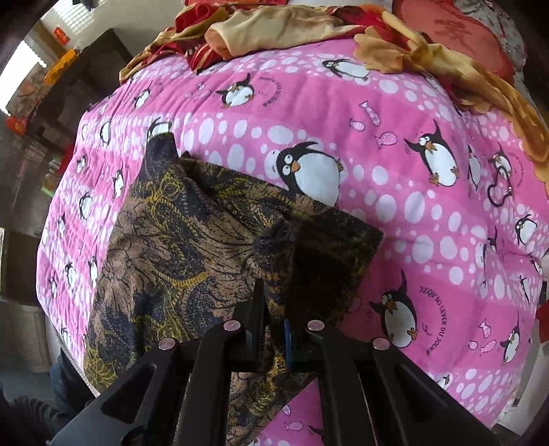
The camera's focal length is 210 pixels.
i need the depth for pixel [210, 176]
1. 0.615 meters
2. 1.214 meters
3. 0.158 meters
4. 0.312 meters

3.

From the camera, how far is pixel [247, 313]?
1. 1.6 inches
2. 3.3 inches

2.

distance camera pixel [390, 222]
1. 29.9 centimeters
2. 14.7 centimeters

2.

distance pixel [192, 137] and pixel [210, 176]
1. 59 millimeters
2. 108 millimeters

1.

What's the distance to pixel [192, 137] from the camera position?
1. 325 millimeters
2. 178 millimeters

2.

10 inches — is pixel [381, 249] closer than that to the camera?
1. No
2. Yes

2.

